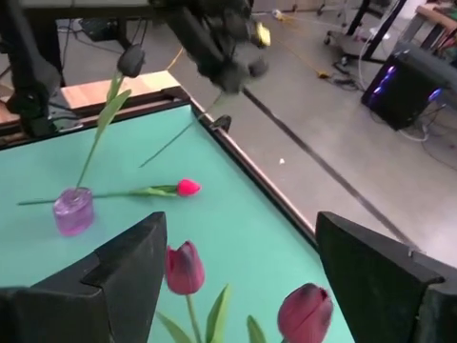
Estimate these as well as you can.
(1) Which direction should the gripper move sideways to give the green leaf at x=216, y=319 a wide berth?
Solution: right
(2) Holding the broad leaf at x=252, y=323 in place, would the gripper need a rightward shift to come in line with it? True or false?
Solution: true
